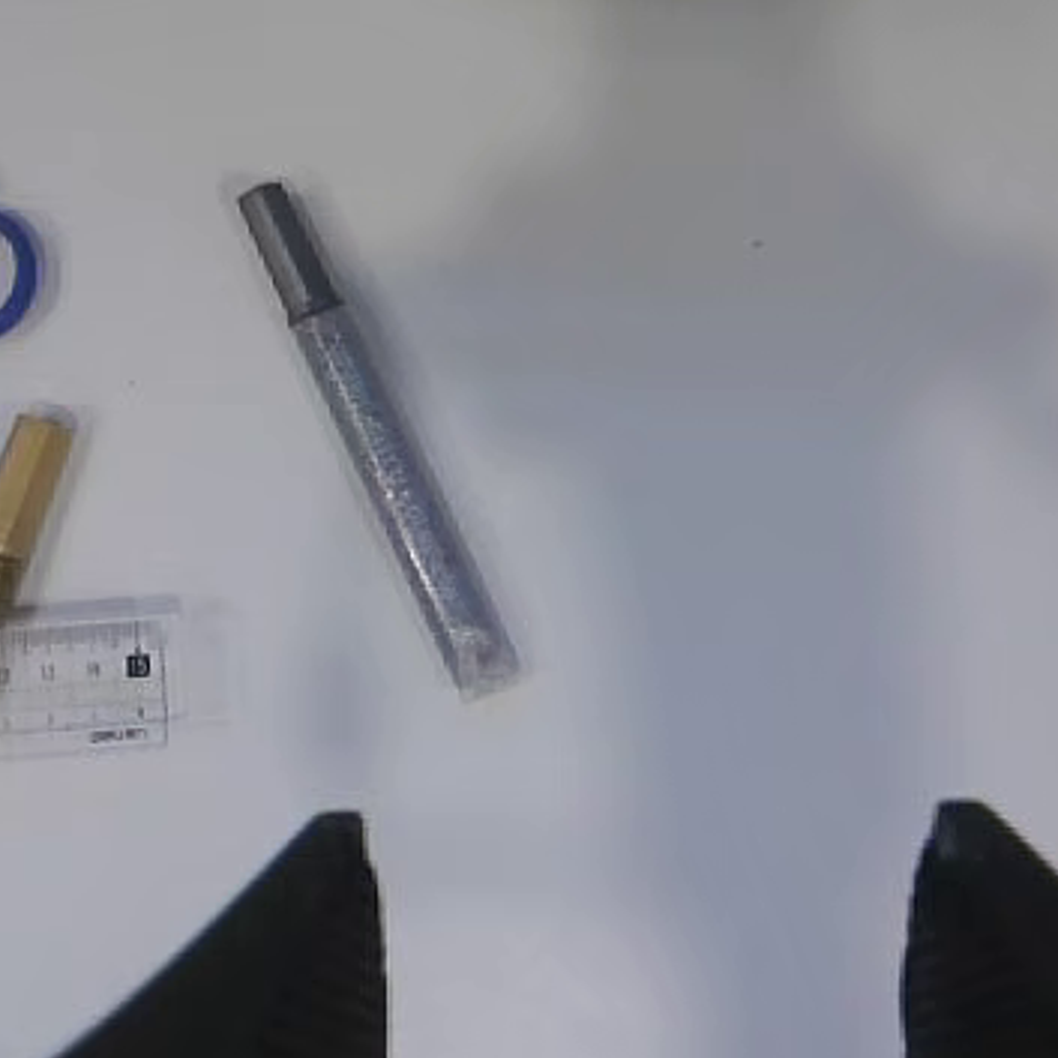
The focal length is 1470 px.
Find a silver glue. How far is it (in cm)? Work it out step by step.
Position in the image: (379, 448)
Opposite edges: (258, 189), (495, 687)
Size in the image = √((495 - 258)² + (687 - 189)²) = 552 px
Physical size ≈ 12.9 cm
Depth = focal length × physical size / size in the image = 1470 × 12.9 / 552 = 34.4 cm
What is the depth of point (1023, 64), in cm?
36.1
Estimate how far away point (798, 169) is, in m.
0.359
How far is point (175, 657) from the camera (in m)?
0.349
